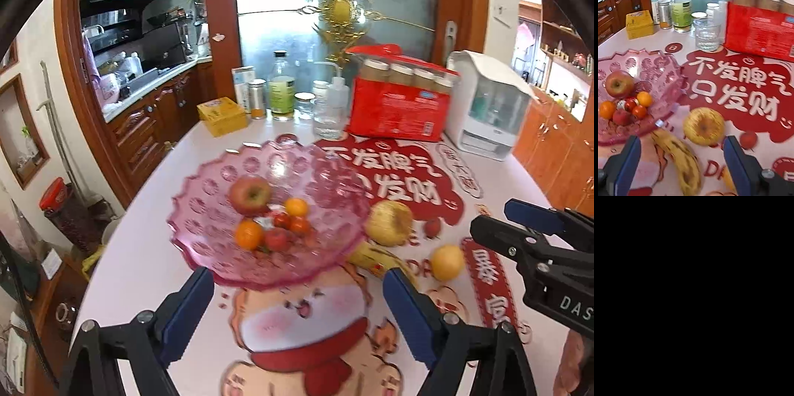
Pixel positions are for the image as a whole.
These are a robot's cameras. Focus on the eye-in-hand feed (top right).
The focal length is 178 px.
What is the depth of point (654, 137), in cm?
30.4
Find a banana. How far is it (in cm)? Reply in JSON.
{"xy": [684, 163], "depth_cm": 25.6}
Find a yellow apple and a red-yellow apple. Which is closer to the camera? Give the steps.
Yellow apple: at (704, 127), depth ≈ 28.2 cm
Red-yellow apple: at (619, 84), depth ≈ 36.9 cm
Depths: 28.2 < 36.9
Closer to the camera: yellow apple
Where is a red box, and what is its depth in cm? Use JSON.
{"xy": [768, 38], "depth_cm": 43.9}
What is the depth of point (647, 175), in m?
0.275
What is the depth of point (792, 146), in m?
0.286
